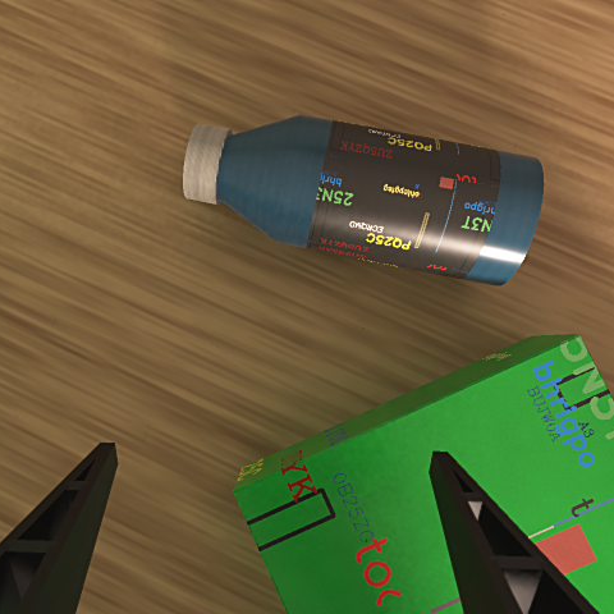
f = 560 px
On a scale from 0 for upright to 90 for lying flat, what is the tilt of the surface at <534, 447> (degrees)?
90 deg.
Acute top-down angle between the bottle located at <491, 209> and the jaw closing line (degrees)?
11 deg.
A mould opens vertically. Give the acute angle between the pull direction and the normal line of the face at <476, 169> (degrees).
22 deg.
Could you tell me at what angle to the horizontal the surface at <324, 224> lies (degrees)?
49 deg.
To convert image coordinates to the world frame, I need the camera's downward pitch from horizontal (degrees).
85 deg.
